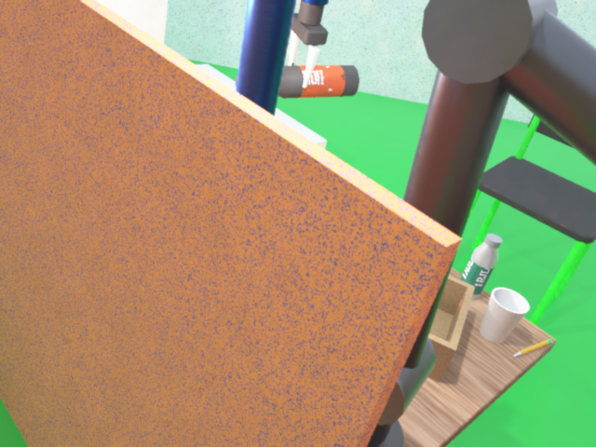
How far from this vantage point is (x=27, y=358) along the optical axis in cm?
115.4

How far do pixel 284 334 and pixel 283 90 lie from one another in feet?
2.98

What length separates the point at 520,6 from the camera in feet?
1.50

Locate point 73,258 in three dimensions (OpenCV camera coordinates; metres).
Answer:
(-0.333, 0.052, 0.845)

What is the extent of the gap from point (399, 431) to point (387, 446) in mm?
35

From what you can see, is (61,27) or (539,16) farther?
(61,27)

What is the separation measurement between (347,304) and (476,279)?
0.75 meters

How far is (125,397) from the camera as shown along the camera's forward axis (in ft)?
2.72

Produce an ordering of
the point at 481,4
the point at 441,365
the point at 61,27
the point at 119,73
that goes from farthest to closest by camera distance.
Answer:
the point at 441,365, the point at 61,27, the point at 119,73, the point at 481,4

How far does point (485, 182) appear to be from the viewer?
2016 millimetres

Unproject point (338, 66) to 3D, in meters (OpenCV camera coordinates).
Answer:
(0.098, -0.381, 1.386)

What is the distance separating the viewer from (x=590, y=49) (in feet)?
1.57

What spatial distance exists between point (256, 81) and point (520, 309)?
633mm

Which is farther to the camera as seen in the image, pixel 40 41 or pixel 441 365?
pixel 441 365

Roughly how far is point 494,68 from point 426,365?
389 mm

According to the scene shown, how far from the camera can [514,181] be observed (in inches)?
82.21

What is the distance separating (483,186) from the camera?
2005 mm

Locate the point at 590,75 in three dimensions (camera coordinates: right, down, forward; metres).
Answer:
(0.241, -0.121, 0.470)

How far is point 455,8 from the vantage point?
48.3cm

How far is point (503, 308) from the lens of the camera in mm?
1013

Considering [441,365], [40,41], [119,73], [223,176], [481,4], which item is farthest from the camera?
[441,365]

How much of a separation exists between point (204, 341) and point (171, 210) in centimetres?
14.7
